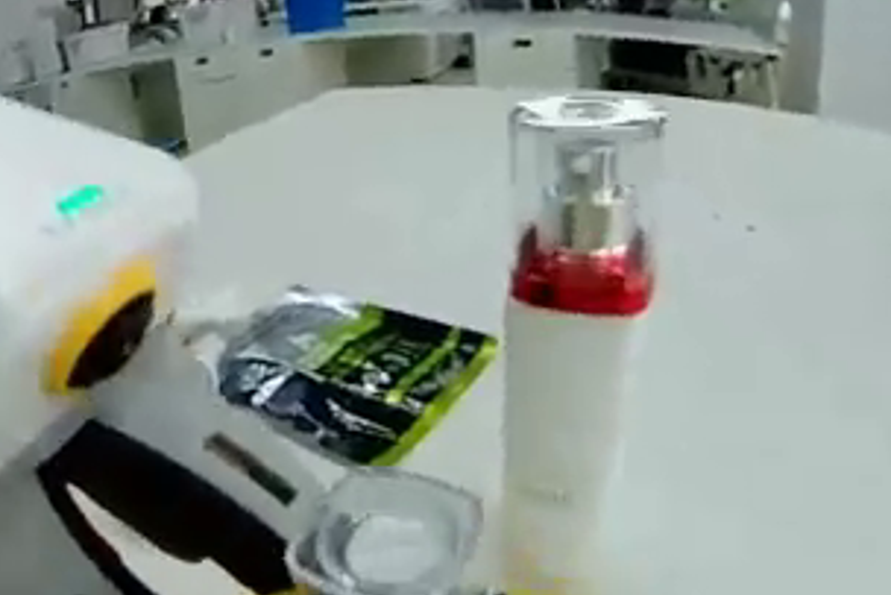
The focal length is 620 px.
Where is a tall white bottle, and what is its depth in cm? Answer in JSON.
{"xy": [584, 150], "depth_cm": 13.8}
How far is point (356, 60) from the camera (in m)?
2.957
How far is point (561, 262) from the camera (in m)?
0.148
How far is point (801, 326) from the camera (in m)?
0.330
